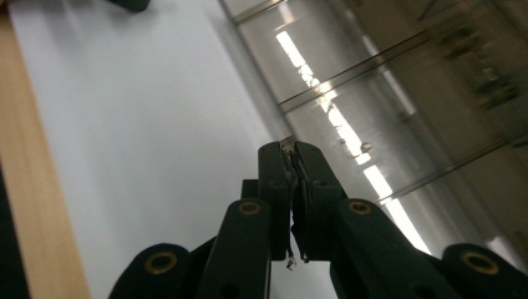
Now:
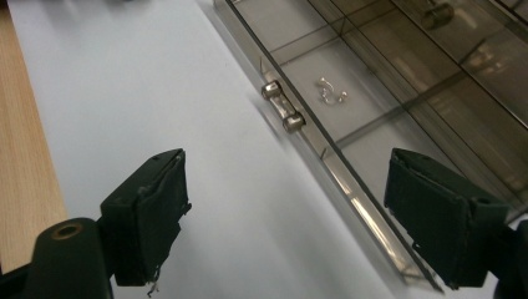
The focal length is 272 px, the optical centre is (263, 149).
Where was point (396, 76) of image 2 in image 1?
[434, 124]
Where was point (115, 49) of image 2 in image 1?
[120, 76]
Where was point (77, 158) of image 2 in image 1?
[89, 204]
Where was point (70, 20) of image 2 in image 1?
[73, 39]
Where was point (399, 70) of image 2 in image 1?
[438, 116]
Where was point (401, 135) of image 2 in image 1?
[429, 200]
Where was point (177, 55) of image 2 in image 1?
[185, 86]
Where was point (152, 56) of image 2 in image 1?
[159, 87]
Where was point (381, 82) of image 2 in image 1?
[415, 131]
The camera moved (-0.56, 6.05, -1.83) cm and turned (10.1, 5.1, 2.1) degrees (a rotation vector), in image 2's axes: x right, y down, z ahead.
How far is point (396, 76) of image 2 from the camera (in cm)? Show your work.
Same point in image 1: (434, 124)
Lens distortion: small
Corrected for the turn = (434, 124) rotated by (-10.1, -5.1, -2.1) degrees = (401, 167)
Parallax in y = 167 - 76 = 91 px
Pixels from centre = 167 - 149 = 18 px
Depth = (focal length * move down - pixels from centre * move ahead) / parallax = (272 * 6.05 - 18 * (-1.83)) / 91 = (1645.6 - (-32.94)) / 91 = 1678.54 / 91 = 18.4 cm
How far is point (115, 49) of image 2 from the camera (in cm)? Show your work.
Same point in image 1: (120, 76)
Lens distortion: small
Corrected for the turn = (120, 76) rotated by (-10.1, -5.1, -2.1) degrees = (91, 129)
Parallax in y = 129 - 49 = 80 px
Pixels from centre = 129 - 149 = -20 px
Depth = (focal length * move down - pixels from centre * move ahead) / parallax = (272 * 6.05 - (-20) * (-1.83)) / 80 = (1645.6 - 36.6) / 80 = 1609 / 80 = 20.1 cm
